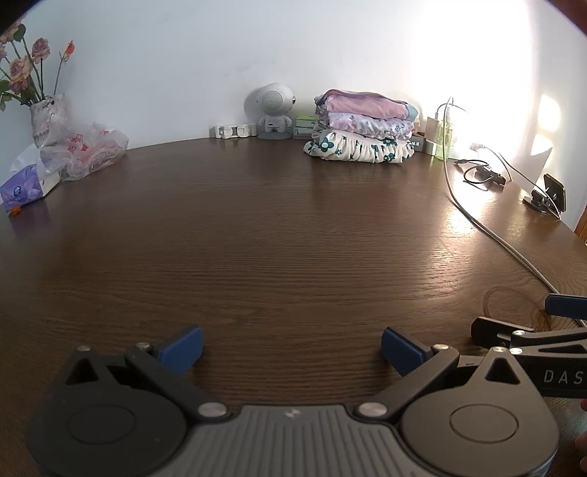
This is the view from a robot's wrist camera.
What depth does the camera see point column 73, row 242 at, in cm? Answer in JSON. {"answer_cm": 24.4}
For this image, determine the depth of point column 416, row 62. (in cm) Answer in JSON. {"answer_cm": 48.6}
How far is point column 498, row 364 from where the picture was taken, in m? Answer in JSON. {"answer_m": 0.072}
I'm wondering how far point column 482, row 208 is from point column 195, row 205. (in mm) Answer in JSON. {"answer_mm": 390}
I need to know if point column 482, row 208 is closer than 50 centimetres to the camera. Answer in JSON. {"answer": true}
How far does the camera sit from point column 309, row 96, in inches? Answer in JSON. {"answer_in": 22.3}
